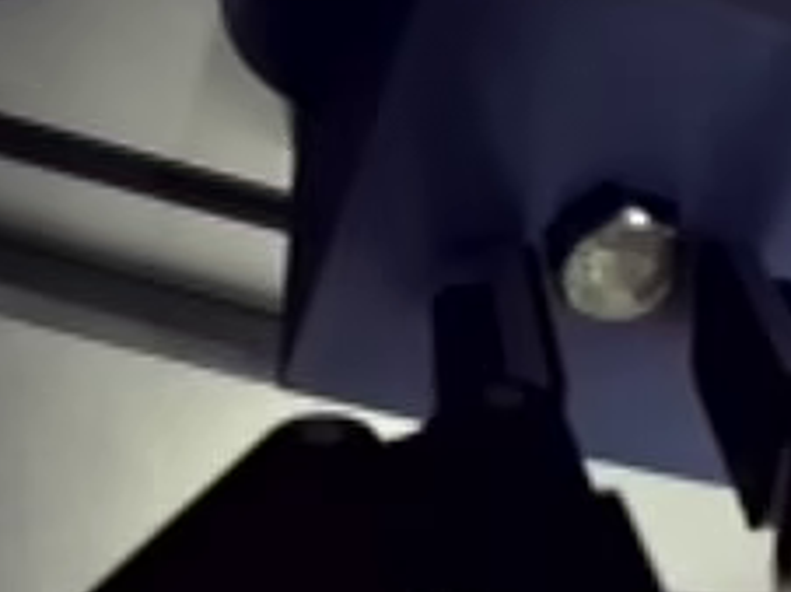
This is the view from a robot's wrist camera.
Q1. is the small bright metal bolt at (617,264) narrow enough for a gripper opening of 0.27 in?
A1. no

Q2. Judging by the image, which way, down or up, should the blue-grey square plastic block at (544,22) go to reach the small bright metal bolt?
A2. down

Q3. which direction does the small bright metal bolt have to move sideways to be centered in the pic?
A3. left

